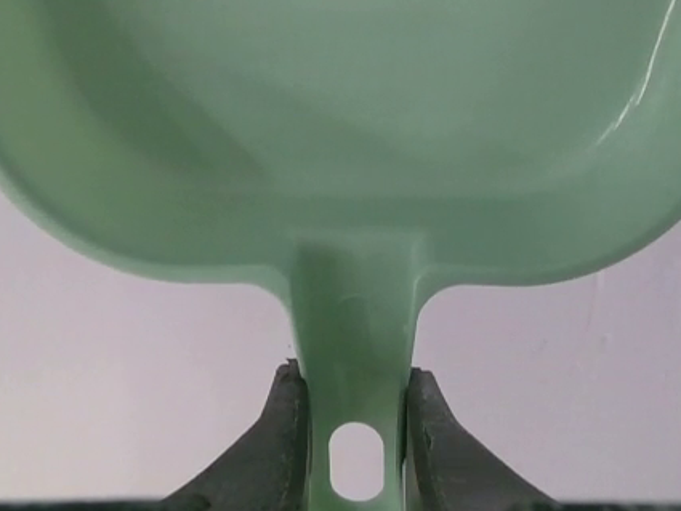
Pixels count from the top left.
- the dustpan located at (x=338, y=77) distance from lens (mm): 131
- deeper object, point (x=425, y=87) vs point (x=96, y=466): point (x=96, y=466)
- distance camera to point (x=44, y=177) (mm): 126
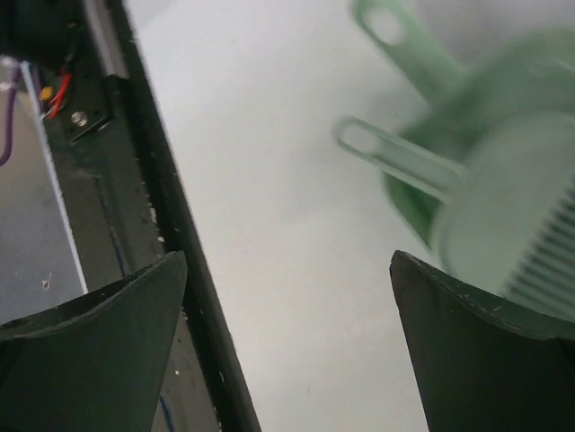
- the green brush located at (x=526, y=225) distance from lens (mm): 217
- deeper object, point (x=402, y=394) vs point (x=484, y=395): point (x=402, y=394)
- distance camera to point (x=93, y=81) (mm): 354
